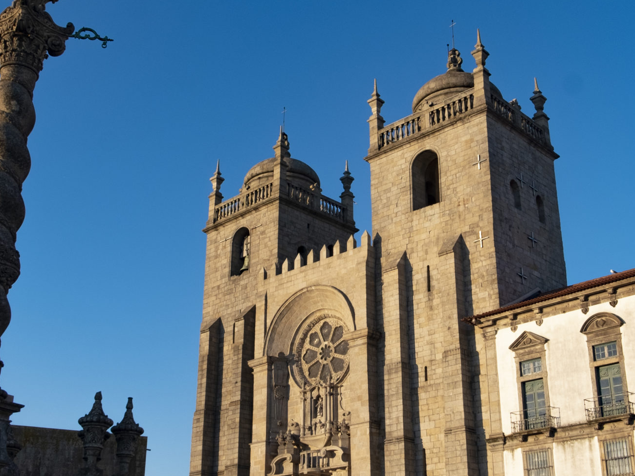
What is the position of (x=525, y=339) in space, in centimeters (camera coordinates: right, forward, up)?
(696, 2925, -343)

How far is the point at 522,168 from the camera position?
3550 centimetres

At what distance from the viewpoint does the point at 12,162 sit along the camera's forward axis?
19692 millimetres

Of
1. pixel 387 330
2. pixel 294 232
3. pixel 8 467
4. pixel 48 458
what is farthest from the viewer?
pixel 294 232

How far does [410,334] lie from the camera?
33.3m

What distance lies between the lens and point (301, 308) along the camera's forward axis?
3789 cm

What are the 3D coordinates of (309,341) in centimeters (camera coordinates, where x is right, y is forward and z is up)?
(-39, 3744, -452)

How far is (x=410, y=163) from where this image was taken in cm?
3644

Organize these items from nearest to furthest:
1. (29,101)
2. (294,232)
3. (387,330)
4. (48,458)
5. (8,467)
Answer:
(8,467) < (29,101) < (48,458) < (387,330) < (294,232)

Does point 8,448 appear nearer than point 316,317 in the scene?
Yes

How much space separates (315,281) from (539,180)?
406 inches

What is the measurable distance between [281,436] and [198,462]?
16.0ft

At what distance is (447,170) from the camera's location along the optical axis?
34.8m

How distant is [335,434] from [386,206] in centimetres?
969

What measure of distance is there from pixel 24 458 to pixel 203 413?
1378 cm

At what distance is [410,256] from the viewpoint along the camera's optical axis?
113 feet

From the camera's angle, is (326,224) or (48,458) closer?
(48,458)

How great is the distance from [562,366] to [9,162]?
18281 millimetres

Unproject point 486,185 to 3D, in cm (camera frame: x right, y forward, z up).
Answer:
(640, 3298, 199)

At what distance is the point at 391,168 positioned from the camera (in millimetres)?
37117

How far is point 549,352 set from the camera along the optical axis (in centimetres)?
2861

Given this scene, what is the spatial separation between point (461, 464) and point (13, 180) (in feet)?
58.3

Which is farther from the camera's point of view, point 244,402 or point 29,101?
point 244,402
